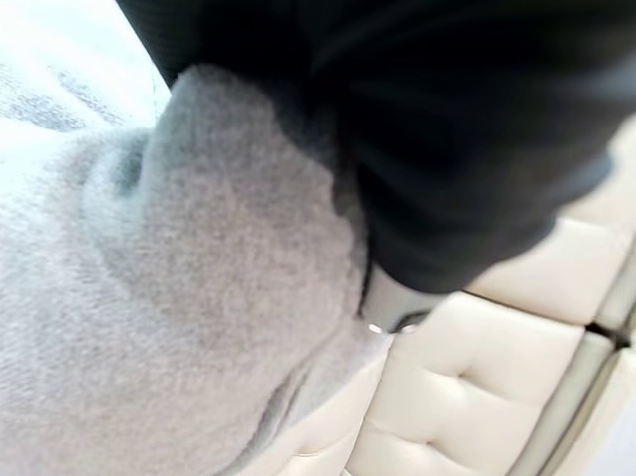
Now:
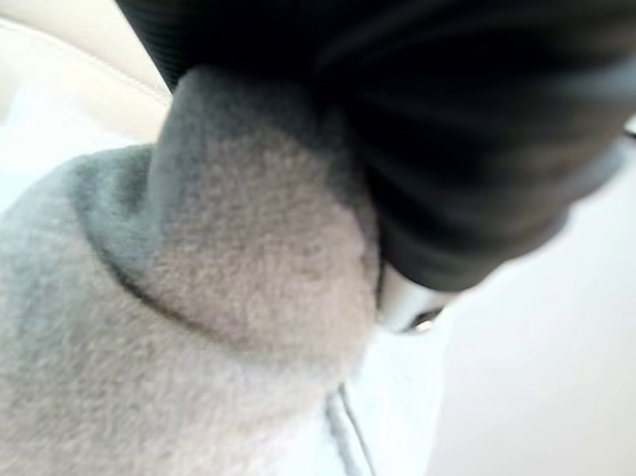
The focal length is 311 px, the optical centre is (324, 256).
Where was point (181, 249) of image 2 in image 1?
moved
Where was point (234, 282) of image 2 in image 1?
moved
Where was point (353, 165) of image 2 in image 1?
moved
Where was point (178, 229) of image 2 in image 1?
moved
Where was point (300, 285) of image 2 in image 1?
moved
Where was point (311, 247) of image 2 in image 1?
moved
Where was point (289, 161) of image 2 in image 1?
moved
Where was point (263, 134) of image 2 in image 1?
moved
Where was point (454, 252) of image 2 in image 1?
on the gripper
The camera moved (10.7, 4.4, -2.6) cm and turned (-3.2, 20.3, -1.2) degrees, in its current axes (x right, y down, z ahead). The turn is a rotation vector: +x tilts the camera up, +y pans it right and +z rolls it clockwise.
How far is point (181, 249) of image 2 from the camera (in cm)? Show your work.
Same point in image 1: it moved, so can't triangulate
Estimated depth ≈ 7.5 cm
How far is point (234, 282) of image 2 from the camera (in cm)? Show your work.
Same point in image 1: it moved, so can't triangulate
Estimated depth ≈ 7.6 cm
